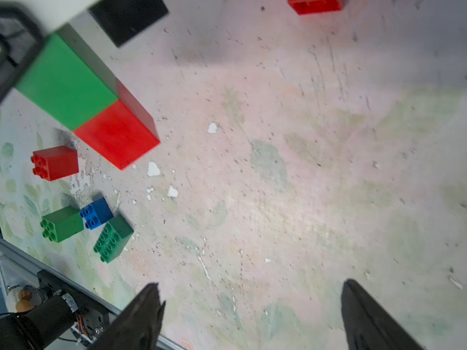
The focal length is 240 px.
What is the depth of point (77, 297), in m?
0.435
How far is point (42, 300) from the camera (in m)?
0.461
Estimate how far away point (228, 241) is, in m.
0.264
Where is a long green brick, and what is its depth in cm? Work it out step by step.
Pixel: (117, 232)
Edge pixels: (101, 232), (124, 246)
Size in the image = √((124 − 101)² + (246 − 232)²) = 27 px
Actual size ≈ 3.6 cm
Depth = focal length × actual size ÷ size in the image = 240 × 3.6 ÷ 27 = 32.0 cm
